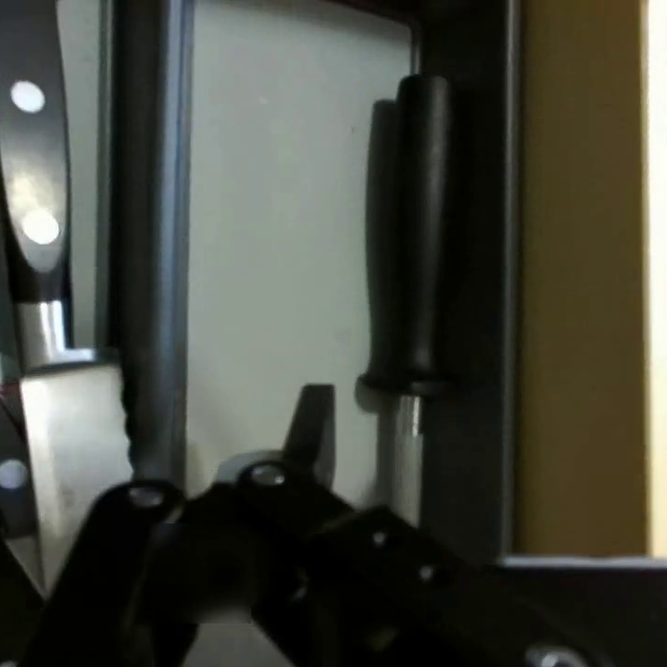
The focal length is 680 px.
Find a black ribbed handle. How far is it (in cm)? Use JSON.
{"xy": [408, 244], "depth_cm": 23.7}
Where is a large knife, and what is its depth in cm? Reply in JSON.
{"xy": [70, 385], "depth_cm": 18.4}
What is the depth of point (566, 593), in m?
0.090
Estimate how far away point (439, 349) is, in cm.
24.5
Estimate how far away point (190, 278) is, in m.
0.220
